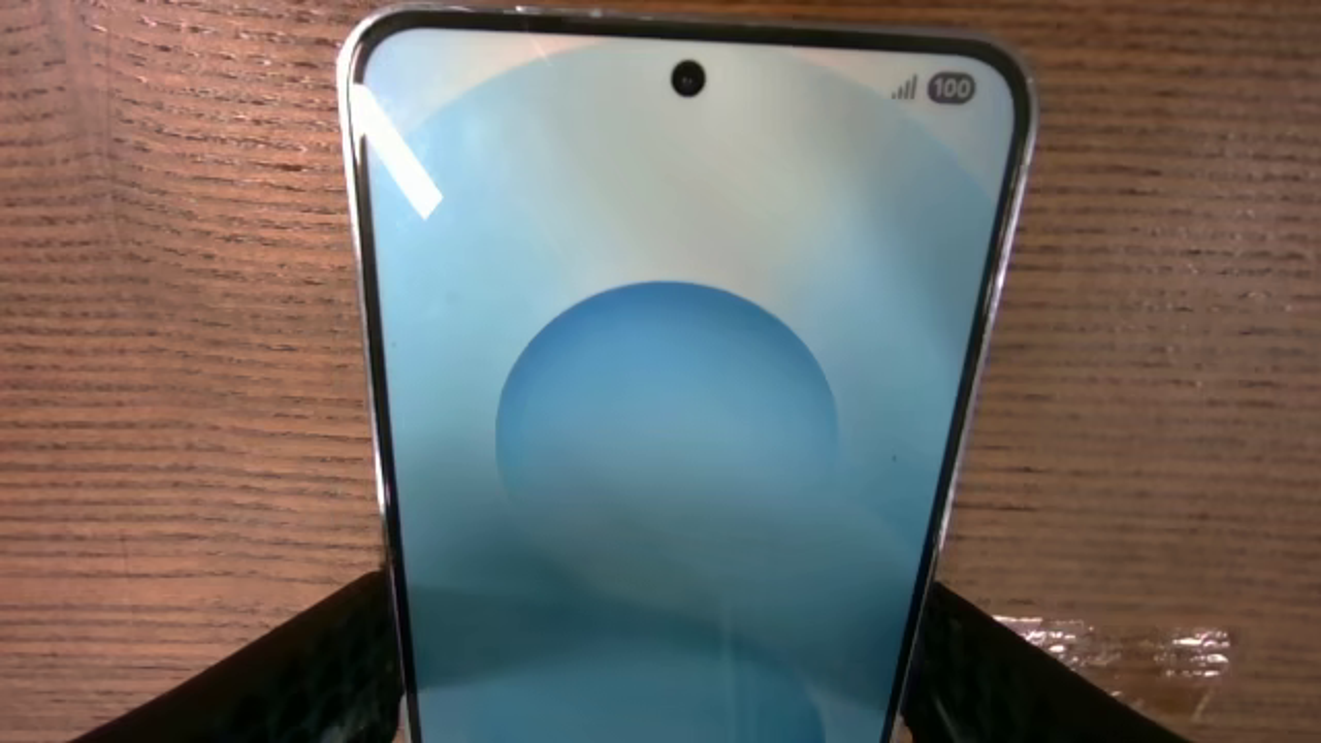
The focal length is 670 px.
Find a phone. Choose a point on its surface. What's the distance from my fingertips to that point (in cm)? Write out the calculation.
Where the fingertips would meet: pixel (654, 610), depth ≈ 9.5 cm
Phone: pixel (686, 207), depth ≈ 7.1 cm
Forward = object depth - fingertip depth = 7.1 - 9.5 = -2.4 cm
Right of the fingertips ≈ 0.4 cm
Down from the fingertips ≈ -5.1 cm
Straight-line distance = √(forward² + right² + down²) = √((-2.4)² + 0.4² + (-5.1)²) = 5.7 cm
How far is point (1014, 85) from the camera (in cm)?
7.1
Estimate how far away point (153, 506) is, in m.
0.09
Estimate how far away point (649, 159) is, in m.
0.07
